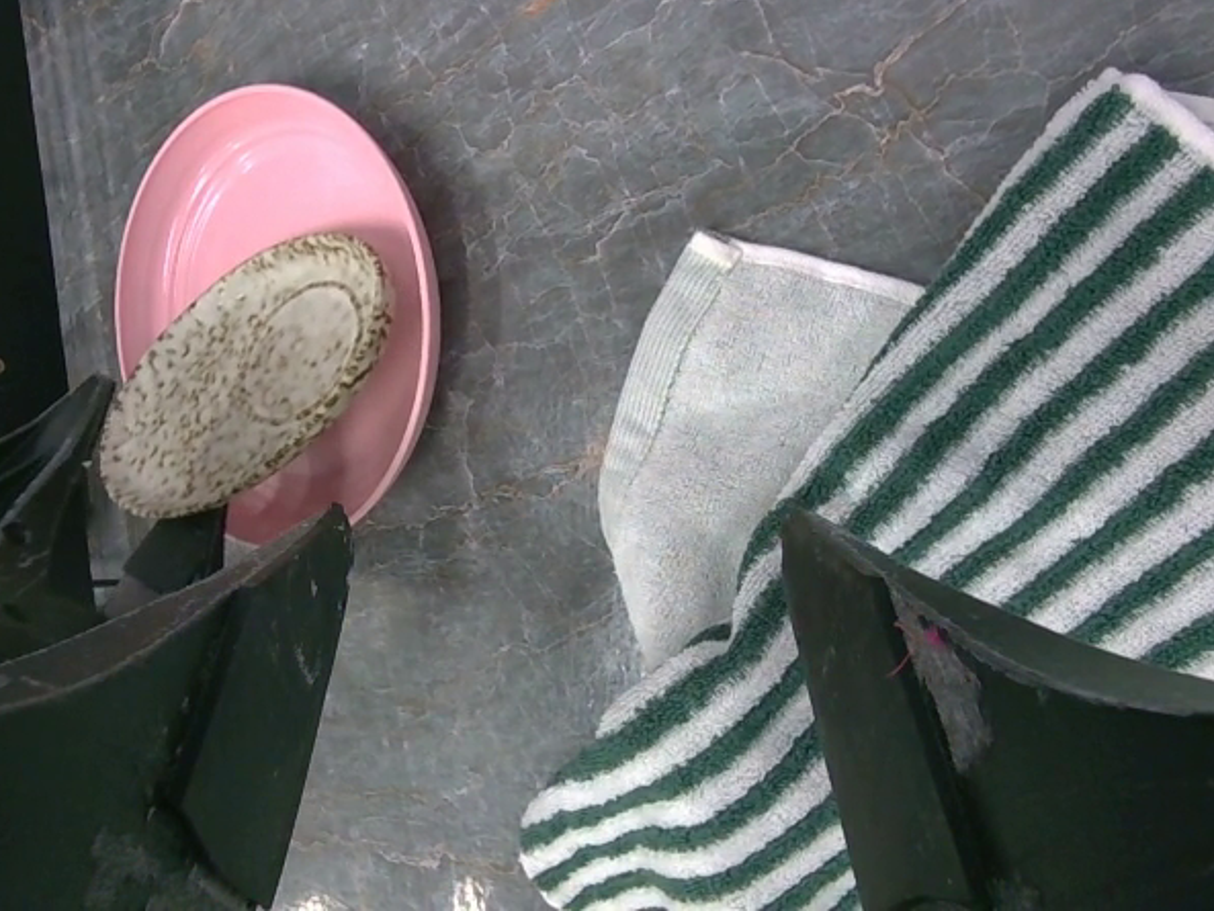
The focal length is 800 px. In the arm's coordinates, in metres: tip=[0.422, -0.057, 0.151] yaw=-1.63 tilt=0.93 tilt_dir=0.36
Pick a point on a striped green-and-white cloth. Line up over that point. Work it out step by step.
Striped green-and-white cloth: at (1032, 445)
Where the gripper would land: (750, 470)
Error right in the picture ≈ 0.079 m
Error up in the picture ≈ 0.010 m
Picture right, in the arm's axes = (cos(yaw), sin(yaw)) = (cos(-1.63), sin(-1.63)) = (-0.059, -0.998)
Picture up, in the arm's axes = (-sin(yaw), cos(yaw)) = (0.998, -0.059)
Move = error right * picture right + error up * picture up = 0.079 * (-0.059, -0.998) + 0.010 * (0.998, -0.059) = (0.005, -0.079) m
Goal = tip + move = (0.422, -0.057) + (0.005, -0.079) = (0.427, -0.136) m
Length of the move = sqrt(0.005^2 + (-0.079)^2) = 0.079 m
Already lined up (within 0.02 m)? 0.079 >= 0.02, so no
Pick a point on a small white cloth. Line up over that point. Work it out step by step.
Small white cloth: at (764, 336)
Where the gripper would land: (750, 470)
Error right in the picture ≈ 0.004 m
Error up in the picture ≈ 0.042 m
Picture right, in the arm's axes = (cos(yaw), sin(yaw)) = (cos(-1.63), sin(-1.63)) = (-0.059, -0.998)
Picture up, in the arm's axes = (-sin(yaw), cos(yaw)) = (0.998, -0.059)
Move = error right * picture right + error up * picture up = 0.004 * (-0.059, -0.998) + 0.042 * (0.998, -0.059) = (0.042, -0.006) m
Goal = tip + move = (0.422, -0.057) + (0.042, -0.006) = (0.464, -0.063) m
Length of the move = sqrt(0.042^2 + (-0.006)^2) = 0.042 m
Already lined up (within 0.02 m)? 0.042 >= 0.02, so no
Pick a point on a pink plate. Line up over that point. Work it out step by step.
Pink plate: at (267, 164)
Where the gripper would land: (750, 470)
Error right in the picture ≈ -0.223 m
Error up in the picture ≈ 0.127 m
Picture right, in the arm's axes = (cos(yaw), sin(yaw)) = (cos(-1.63), sin(-1.63)) = (-0.059, -0.998)
Picture up, in the arm's axes = (-sin(yaw), cos(yaw)) = (0.998, -0.059)
Move = error right * picture right + error up * picture up = -0.223 * (-0.059, -0.998) + 0.127 * (0.998, -0.059) = (0.140, 0.215) m
Goal = tip + move = (0.422, -0.057) + (0.140, 0.215) = (0.562, 0.158) m
Length of the move = sqrt(0.140^2 + 0.215^2) = 0.257 m
Already lined up (within 0.02 m)? 0.257 >= 0.02, so no
